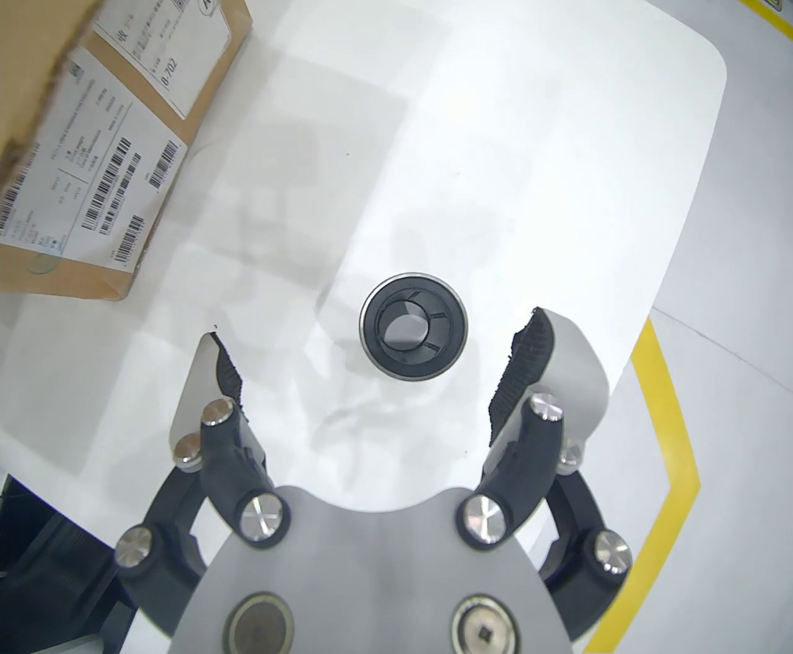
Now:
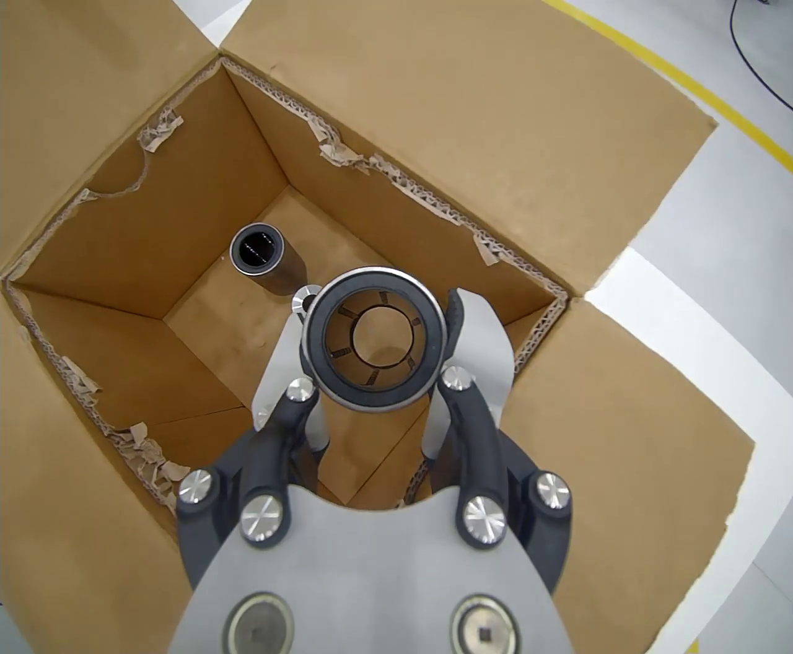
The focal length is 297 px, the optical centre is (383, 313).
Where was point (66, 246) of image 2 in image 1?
out of view
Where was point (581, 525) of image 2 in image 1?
out of view
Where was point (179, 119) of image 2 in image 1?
out of view
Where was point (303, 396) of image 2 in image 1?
moved
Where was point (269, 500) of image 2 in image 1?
on the gripper
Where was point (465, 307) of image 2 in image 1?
moved
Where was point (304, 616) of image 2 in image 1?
on the gripper
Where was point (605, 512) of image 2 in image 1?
out of view
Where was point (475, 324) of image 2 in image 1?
moved
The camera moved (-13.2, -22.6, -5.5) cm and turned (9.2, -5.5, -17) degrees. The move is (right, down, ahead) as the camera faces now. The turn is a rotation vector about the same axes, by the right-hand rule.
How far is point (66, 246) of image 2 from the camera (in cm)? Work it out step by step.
In image 1: out of view, so can't triangulate
Depth ~ 20.6 cm
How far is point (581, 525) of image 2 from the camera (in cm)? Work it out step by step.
In image 1: out of view, so can't triangulate
Depth ~ 12.7 cm
